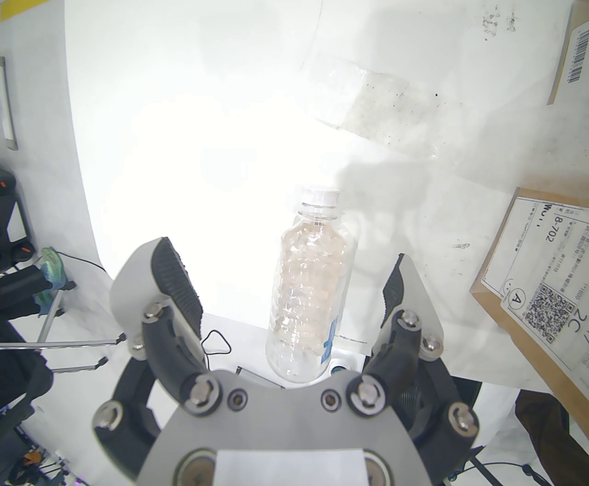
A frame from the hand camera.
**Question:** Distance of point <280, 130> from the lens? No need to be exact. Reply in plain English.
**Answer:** Close to 19 centimetres.

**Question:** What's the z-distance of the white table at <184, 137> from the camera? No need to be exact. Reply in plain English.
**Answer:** It's 21 centimetres away.

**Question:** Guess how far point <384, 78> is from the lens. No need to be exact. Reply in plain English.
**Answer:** 16 centimetres from the camera.

